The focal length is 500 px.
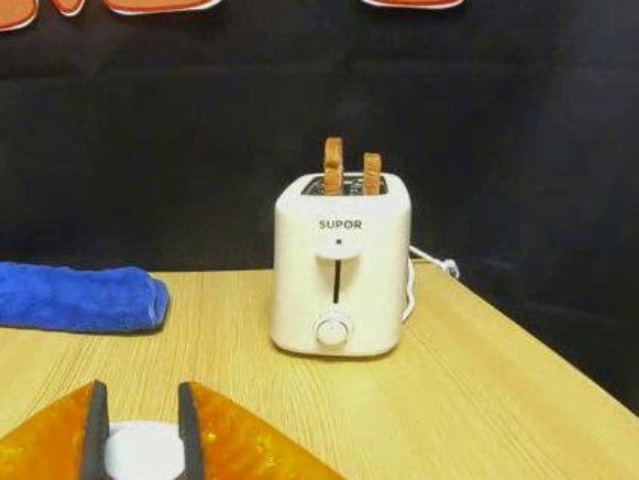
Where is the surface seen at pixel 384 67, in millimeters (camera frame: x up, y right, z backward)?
(211, 85, -517)

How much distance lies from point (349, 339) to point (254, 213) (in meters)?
0.249

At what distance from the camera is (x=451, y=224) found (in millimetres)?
608

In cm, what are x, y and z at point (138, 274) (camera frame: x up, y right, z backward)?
(-5.0, -21.4, -55.2)

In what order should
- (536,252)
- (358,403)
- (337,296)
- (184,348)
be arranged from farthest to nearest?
(536,252)
(184,348)
(337,296)
(358,403)

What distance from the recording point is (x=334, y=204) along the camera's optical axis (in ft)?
1.232

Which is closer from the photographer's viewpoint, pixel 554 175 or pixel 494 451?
pixel 494 451

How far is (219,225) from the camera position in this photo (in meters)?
0.586

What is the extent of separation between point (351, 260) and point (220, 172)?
25.2cm

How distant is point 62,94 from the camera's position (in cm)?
49.5

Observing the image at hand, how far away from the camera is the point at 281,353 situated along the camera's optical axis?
427 mm

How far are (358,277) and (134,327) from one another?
0.741ft

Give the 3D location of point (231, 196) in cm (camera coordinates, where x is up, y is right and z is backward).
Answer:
(5.9, -10.5, -57.1)

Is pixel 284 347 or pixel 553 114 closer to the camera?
pixel 284 347

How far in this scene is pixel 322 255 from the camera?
1.215ft

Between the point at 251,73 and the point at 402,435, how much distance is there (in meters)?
0.433

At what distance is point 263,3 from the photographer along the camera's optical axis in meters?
0.476

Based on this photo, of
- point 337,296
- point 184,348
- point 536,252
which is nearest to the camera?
point 337,296

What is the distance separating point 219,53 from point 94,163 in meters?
0.216

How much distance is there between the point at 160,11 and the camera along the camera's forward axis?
0.466 metres

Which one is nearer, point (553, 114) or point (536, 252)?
point (553, 114)

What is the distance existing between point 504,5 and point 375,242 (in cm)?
37.1

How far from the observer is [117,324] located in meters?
0.440
